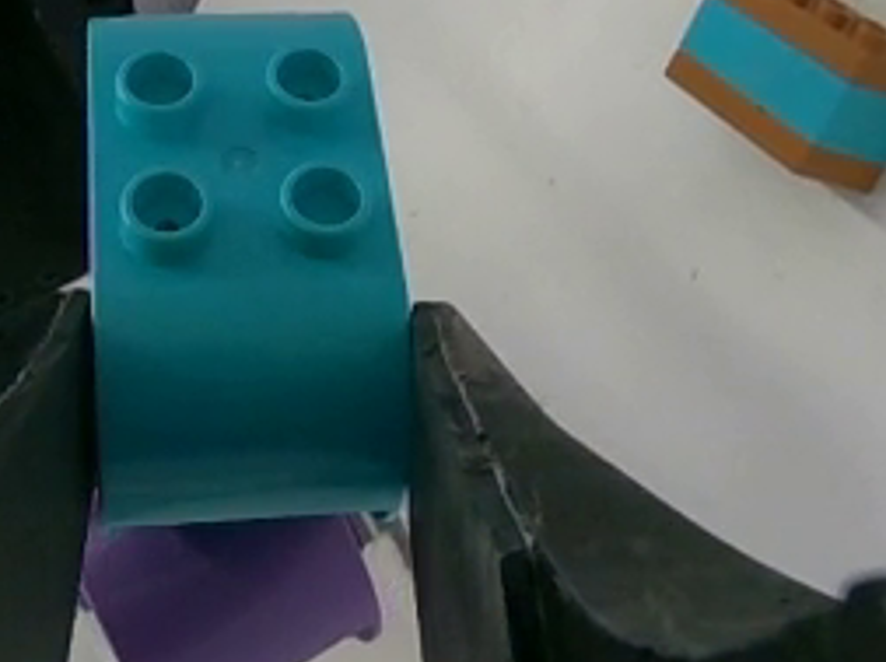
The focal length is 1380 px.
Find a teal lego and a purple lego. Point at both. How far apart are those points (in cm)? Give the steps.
Teal lego: pixel (250, 292), depth ~ 13.7 cm
Purple lego: pixel (211, 607), depth ~ 16.0 cm
Offset in the image plane ~ 3.9 cm
Depth offset = 16.0 - 13.7 = 2.3 cm
Distance = sqrt(offset in the image plane**2 + depth offset**2) = sqrt(3.9**2 + 2.3**2) = 4.5 cm
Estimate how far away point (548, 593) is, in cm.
7.1
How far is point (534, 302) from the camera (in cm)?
49.5
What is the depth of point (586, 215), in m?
0.48
